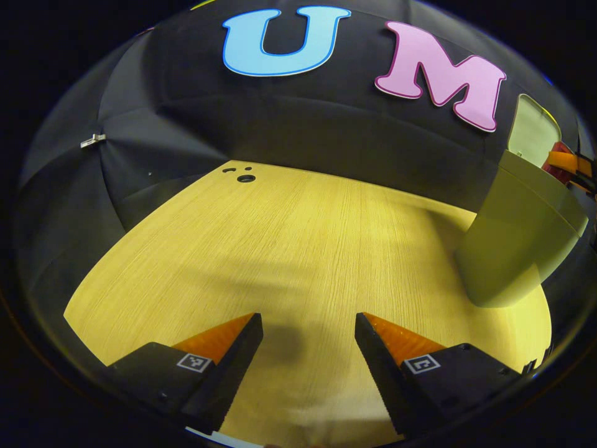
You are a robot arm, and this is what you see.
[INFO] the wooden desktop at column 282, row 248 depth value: 33.6 cm
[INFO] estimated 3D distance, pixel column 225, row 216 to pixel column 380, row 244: 32.1 cm
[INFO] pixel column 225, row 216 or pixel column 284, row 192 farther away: pixel column 284, row 192
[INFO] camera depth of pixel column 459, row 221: 44.9 cm
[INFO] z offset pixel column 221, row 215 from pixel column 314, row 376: 23.8 cm
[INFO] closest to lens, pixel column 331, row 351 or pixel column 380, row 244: pixel column 331, row 351
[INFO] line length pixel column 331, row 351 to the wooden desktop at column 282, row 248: 20.3 cm
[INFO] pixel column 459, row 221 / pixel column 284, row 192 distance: 51.6 cm
